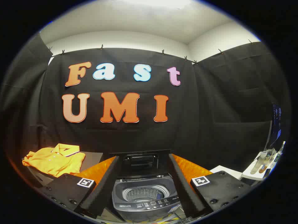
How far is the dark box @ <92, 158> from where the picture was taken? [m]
0.398m or so.

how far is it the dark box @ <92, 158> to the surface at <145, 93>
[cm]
84.5cm

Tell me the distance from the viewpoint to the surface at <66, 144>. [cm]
Its depth is about 78.8cm.

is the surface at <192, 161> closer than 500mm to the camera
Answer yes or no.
no

